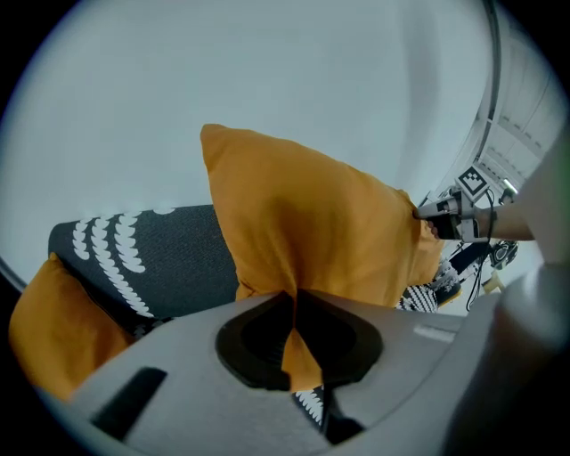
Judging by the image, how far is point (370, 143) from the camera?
0.290 meters

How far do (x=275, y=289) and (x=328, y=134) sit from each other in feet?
0.949

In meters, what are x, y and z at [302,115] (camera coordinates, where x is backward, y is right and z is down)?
(-0.193, 0.025, -0.193)

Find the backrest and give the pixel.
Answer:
(150, 258)

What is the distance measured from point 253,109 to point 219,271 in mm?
283

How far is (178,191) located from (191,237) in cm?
8.4

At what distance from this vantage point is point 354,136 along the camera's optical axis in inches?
10.22

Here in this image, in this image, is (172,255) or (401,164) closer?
(172,255)

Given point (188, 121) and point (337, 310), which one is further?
point (188, 121)

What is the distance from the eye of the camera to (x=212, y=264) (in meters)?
0.224

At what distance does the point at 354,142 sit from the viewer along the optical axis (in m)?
0.273

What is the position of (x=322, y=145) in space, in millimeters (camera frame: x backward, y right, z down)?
(-250, 72, -169)

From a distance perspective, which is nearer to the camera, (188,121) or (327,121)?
(188,121)

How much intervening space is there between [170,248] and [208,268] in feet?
0.253

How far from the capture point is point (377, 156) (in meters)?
0.332

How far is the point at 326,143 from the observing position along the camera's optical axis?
9.85 inches

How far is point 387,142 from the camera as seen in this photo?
0.304 m

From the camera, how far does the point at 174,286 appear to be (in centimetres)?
19.8
